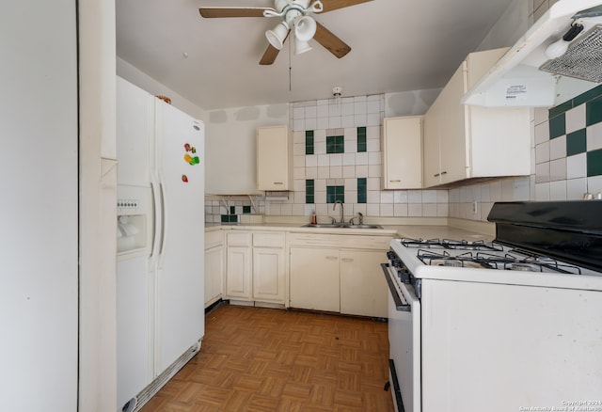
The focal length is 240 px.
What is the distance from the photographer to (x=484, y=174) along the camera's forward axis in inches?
52.6

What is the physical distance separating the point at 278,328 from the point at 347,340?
0.60 metres

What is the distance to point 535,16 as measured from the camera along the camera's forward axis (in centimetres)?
127

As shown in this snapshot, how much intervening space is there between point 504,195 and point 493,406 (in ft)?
4.24

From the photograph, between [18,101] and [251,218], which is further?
[251,218]

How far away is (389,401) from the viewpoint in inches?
52.2

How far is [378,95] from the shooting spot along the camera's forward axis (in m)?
2.73

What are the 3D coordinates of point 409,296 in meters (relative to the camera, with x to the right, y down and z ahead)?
(0.37, 0.31, 0.82)

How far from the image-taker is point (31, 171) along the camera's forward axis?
60cm

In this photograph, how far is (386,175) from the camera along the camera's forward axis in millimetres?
2447

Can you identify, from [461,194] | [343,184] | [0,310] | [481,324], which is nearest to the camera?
[0,310]

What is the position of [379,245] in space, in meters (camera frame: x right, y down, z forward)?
(0.73, 0.36, 2.20)

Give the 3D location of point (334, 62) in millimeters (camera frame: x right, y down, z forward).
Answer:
(298, -1282, 2123)

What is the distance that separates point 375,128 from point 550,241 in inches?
82.1

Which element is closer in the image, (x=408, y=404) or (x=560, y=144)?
(x=408, y=404)

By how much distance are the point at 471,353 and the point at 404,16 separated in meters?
1.95

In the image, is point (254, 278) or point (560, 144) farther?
point (254, 278)

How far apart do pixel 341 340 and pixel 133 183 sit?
1.84m

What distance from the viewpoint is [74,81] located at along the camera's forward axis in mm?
704

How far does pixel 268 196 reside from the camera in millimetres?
3031

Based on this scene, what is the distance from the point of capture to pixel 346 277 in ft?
7.48

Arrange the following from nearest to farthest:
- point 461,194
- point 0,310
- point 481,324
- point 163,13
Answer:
point 0,310
point 481,324
point 163,13
point 461,194

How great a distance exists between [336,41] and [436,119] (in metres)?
1.00
